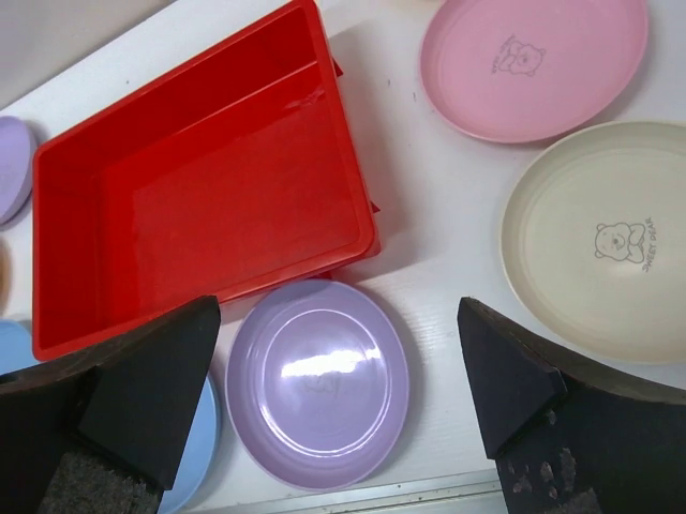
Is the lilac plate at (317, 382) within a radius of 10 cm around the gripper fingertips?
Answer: No.
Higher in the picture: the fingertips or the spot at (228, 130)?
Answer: The spot at (228, 130) is higher in the picture.
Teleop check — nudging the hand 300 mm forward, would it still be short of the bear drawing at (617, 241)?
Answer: No.
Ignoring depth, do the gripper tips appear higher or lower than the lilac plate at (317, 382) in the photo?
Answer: The gripper tips are higher in the photo.
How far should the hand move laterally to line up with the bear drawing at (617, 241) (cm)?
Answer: Looks like 22.9 cm to the right.
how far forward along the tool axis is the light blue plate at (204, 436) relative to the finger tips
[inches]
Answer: I'd say 2.4 in.
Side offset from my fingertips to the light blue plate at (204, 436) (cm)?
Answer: For the light blue plate at (204, 436): 16.0 cm to the left.
